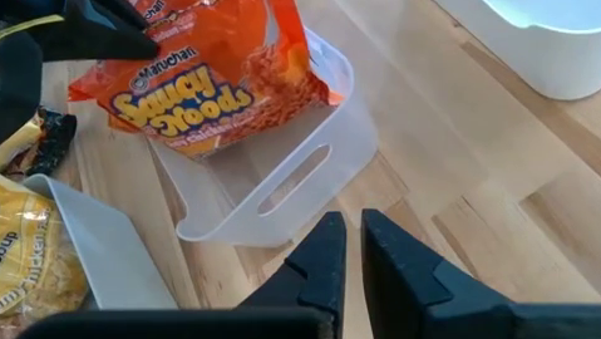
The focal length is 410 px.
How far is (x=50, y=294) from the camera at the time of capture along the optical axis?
1.078 feet

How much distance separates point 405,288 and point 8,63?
155 millimetres

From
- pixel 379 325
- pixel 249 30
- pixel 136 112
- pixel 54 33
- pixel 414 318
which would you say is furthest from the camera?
pixel 136 112

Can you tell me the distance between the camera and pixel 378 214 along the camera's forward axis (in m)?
0.10

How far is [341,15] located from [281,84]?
0.12m

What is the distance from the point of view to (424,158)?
270 millimetres

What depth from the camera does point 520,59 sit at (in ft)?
0.78

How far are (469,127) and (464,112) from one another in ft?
0.04

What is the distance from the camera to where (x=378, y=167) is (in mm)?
283

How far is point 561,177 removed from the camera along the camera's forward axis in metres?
0.23

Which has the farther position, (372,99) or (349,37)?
(349,37)

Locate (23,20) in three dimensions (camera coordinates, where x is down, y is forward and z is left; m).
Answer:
(-0.062, 0.170, 0.116)

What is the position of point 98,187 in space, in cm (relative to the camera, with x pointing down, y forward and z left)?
(1.8, 41.0, 20.0)

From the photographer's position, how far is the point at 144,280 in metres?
0.31

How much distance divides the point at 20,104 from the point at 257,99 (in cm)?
14.8

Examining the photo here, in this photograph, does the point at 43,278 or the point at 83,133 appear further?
the point at 83,133

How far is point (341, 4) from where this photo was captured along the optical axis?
35.0 centimetres
